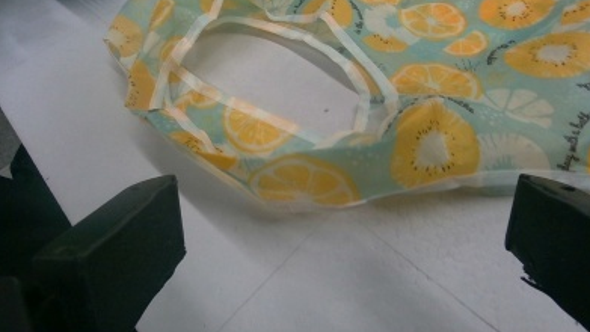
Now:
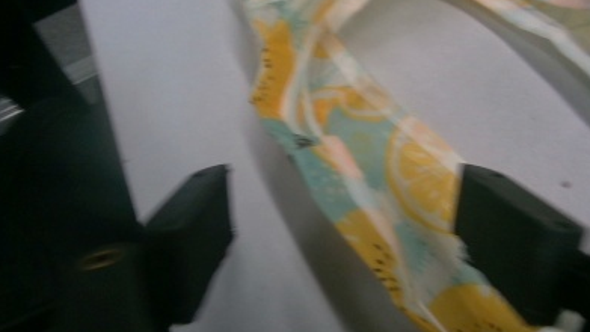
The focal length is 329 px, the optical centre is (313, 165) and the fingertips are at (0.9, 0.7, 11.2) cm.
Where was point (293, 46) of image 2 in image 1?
[151, 74]
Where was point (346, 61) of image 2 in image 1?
[189, 77]
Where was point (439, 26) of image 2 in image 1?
[251, 49]
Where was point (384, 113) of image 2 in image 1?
[217, 100]
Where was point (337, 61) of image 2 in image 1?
[184, 79]
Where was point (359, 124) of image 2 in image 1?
[205, 111]
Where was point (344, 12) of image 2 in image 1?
[182, 50]
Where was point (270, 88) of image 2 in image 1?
[138, 98]
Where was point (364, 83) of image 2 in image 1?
[200, 86]
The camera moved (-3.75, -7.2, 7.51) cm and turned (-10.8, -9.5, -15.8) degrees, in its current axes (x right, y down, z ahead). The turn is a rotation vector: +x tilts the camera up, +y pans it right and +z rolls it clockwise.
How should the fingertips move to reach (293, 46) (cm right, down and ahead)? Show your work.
Match in image 1: (151, 74)
Lens distortion: small
Without the rotation = (151, 74) rotated by (10.8, 9.5, 15.8) degrees = (243, -24)
Disparity in y = -24 - 46 = -70 px
Pixels from centre = -24 - 165 = -189 px
Depth = (focal length · move down - pixels from centre · move ahead) / disparity = (329 · (-7.2) - (-189) · 7.51) / (-70) = (-2368.8 - (-1419.39)) / (-70) = -949.41 / (-70) = 13.6 cm
Right of the camera = (x - centre x) · depth / focal length = (293 - 313) · 13.6 / 329 = -0.8 cm
Down from the camera = (y - centre y) · depth / focal length = (46 - 165) · 13.6 / 329 = -4.9 cm
From the fingertips = (right, down, depth) - fingertips = (-0.8, -4.9, 13.6) - (0.9, 0.7, 11.2) = (-1.7, -5.6, 2.4) cm
Between the fingers? no
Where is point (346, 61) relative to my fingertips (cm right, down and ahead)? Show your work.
Match in image 1: (189, 77)
Lens distortion: small
Without the rotation = (189, 77) rotated by (10.8, 9.5, 15.8) degrees = (278, -13)
Disparity in y = -13 - 61 = -74 px
Pixels from centre = -13 - 165 = -178 px
Depth = (focal length · move down - pixels from centre · move ahead) / disparity = (329 · (-7.2) - (-178) · 7.51) / (-74) = (-2368.8 - (-1336.78)) / (-74) = -1032.02 / (-74) = 13.9 cm
Right of the camera = (x - centre x) · depth / focal length = (346 - 313) · 13.9 / 329 = 1.4 cm
Down from the camera = (y - centre y) · depth / focal length = (61 - 165) · 13.9 / 329 = -4.4 cm
From the fingertips = (right, down, depth) - fingertips = (1.4, -4.4, 13.9) - (0.9, 0.7, 11.2) = (0.5, -5.1, 2.7) cm
Between the fingers? no
